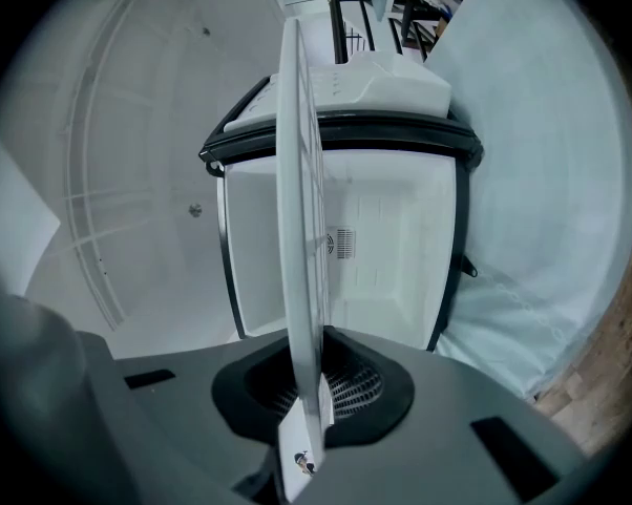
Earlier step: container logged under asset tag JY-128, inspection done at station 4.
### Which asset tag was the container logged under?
JY-128

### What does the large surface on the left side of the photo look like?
Pale, glossy and whitish-grey

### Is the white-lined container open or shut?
It is open, with its inside in view.

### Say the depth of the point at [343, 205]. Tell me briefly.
42.5 centimeters from the camera.

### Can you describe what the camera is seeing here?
A grey gripper with black parts is at the bottom of the view, with a thin white panel standing upright in front of it. Behind the panel is a white-lined container with a dark rim. There is a pale, shiny surface on the left, a pale bluish one on the right, and a bit of wood-look floor at the right edge.

